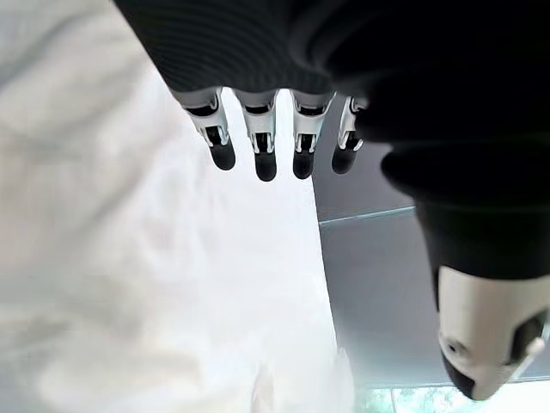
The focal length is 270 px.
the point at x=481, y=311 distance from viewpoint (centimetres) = 6.4
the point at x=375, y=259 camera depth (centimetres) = 142.8
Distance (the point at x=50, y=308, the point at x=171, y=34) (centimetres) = 12.3
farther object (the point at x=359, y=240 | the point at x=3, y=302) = point at x=359, y=240
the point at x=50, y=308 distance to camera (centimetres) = 11.8
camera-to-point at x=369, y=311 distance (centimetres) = 138.9
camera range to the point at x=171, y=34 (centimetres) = 6.6
